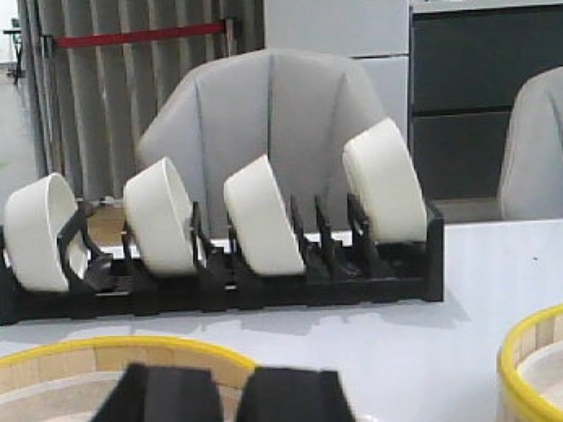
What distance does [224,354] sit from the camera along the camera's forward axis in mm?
478

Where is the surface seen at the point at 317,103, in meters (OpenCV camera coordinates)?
(0.068, -0.208, 1.553)

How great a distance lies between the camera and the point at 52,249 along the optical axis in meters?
0.687

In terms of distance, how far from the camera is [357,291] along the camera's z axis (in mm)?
713

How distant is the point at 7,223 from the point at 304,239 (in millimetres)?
284

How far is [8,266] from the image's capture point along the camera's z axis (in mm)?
697

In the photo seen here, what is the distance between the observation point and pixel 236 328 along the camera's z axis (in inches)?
26.73

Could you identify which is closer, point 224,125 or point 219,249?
point 219,249

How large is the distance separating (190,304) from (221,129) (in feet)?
2.973

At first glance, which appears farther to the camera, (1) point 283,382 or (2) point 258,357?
(2) point 258,357

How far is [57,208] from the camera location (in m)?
0.733

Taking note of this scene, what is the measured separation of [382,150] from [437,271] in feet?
0.388

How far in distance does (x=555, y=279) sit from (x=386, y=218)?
7.07 inches

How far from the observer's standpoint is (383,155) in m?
0.707

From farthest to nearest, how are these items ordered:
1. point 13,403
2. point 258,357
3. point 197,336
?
point 197,336 > point 258,357 > point 13,403

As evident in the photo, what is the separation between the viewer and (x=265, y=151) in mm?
1595

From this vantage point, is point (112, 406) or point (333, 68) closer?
point (112, 406)

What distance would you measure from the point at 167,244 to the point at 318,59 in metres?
0.953

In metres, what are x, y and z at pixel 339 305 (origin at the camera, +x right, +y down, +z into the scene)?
(0.052, 0.086, 0.718)

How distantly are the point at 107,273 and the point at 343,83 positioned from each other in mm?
871

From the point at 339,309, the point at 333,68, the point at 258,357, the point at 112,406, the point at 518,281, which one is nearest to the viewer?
the point at 112,406

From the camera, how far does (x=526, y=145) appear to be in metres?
1.066

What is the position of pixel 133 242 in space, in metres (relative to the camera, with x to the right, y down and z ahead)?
(-0.134, 0.029, 0.717)
